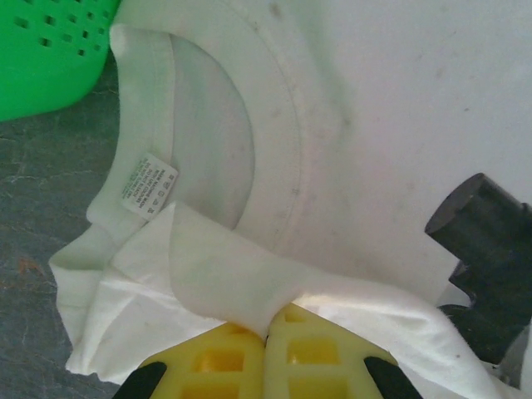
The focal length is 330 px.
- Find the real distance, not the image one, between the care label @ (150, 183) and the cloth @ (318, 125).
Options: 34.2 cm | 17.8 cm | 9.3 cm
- 9.3 cm
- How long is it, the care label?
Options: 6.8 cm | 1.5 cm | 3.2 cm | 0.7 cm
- 3.2 cm
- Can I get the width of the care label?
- 2.2 cm
